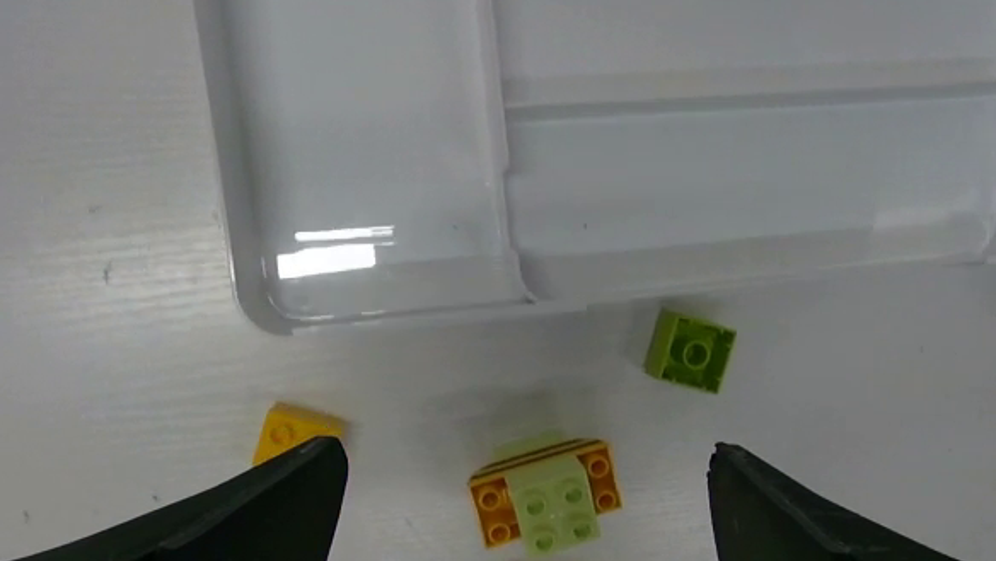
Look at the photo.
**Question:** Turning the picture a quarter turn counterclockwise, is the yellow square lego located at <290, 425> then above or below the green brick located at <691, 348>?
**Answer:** Below

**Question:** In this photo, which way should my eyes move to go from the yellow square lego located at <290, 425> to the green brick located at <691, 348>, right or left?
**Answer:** Right

